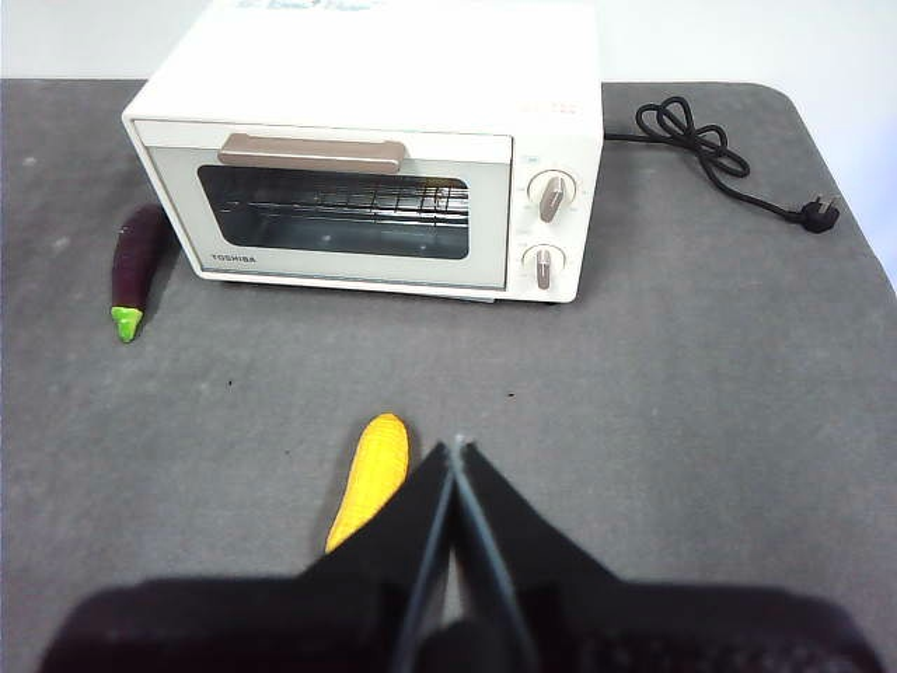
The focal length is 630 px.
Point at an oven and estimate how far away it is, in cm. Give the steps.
Pixel: (379, 156)
Opposite edges: (138, 151), (599, 151)
Size in the image = 599 - 138 = 461 px
True size ≈ 35.5 cm
Distance from the camera = focal length · true size / size in the image = 630 · 35.5 / 461 = 48.5 cm
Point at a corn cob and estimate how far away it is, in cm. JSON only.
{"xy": [369, 478], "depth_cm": 45.2}
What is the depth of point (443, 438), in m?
0.523
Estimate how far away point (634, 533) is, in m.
0.470
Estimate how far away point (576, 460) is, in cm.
50.9
